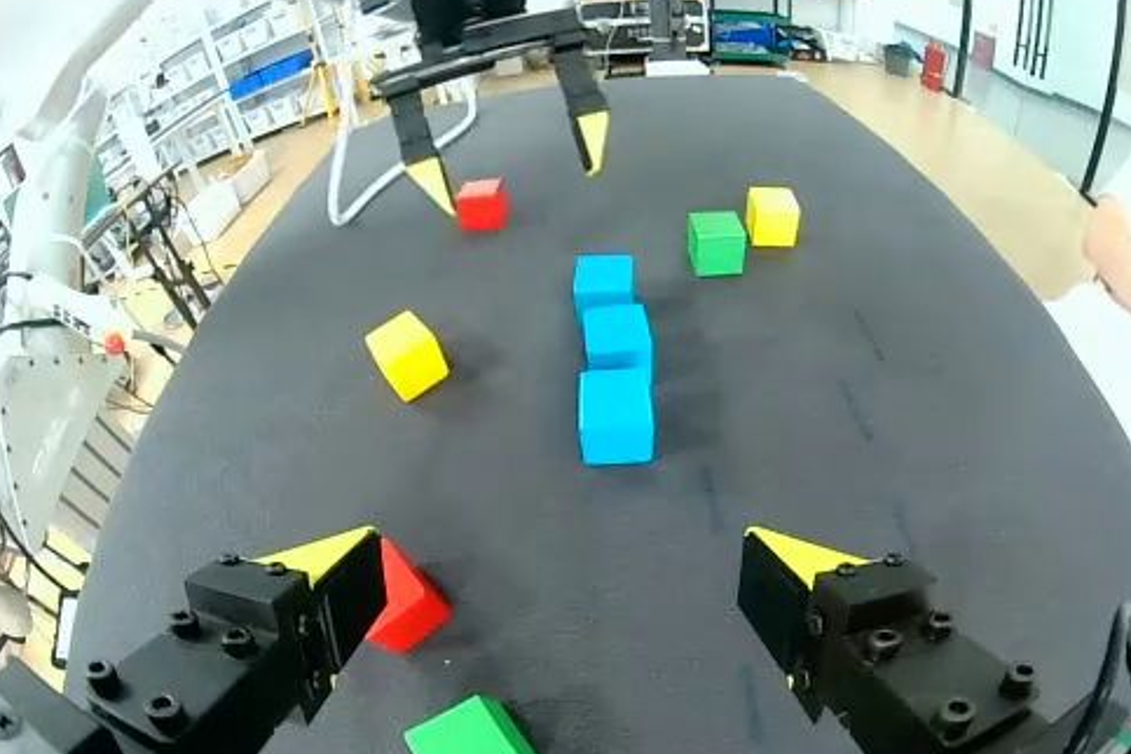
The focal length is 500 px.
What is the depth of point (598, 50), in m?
3.131
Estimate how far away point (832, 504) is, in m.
0.187
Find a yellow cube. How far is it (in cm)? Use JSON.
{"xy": [406, 350], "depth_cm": 23.9}
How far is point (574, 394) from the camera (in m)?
0.246
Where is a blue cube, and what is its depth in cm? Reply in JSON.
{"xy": [614, 396], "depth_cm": 20.3}
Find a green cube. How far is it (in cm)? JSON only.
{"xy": [717, 237], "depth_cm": 27.8}
